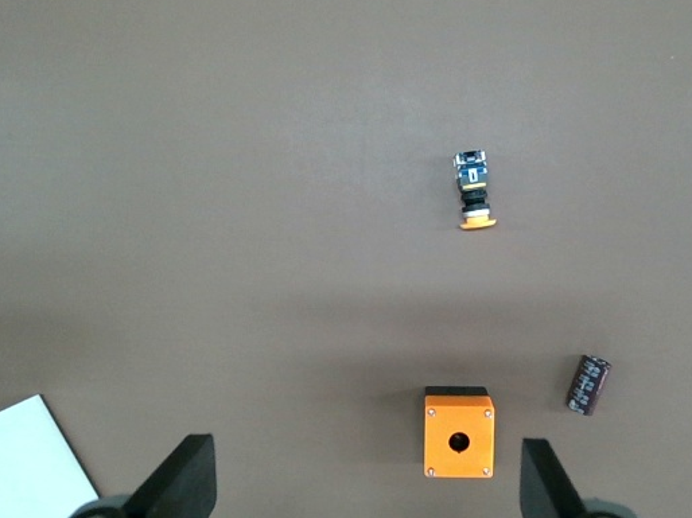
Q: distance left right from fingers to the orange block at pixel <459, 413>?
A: Roughly 2.7 inches to the right for the orange block at pixel <459, 413>.
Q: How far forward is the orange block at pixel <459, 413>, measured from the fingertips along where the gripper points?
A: Roughly 14.2 inches.
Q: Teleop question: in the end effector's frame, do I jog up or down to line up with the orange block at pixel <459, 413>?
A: To aim directly at the orange block at pixel <459, 413>, the end effector must shift, in its own frame, down.
